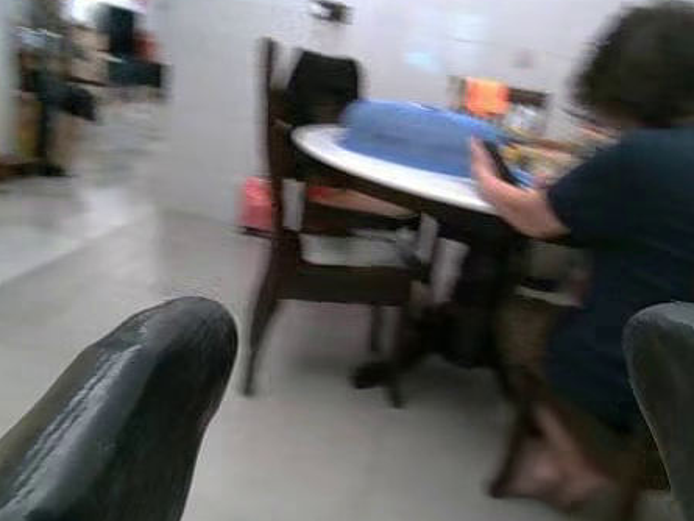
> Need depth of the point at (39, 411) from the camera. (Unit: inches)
2.7 in
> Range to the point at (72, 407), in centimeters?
6.8 cm
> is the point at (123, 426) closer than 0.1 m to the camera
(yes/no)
yes
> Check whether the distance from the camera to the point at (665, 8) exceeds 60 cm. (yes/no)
yes
